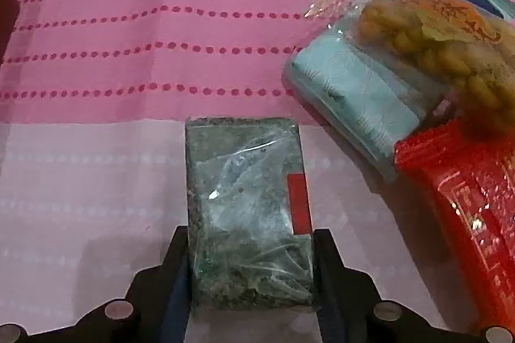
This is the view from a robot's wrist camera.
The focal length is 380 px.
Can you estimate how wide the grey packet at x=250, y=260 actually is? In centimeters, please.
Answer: 3 centimeters
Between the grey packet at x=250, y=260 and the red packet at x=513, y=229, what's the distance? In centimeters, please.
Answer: 8 centimeters
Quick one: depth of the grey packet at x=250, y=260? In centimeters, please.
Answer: 10 centimeters
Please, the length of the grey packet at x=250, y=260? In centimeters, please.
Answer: 5 centimeters
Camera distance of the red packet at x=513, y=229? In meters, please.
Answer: 0.10 meters
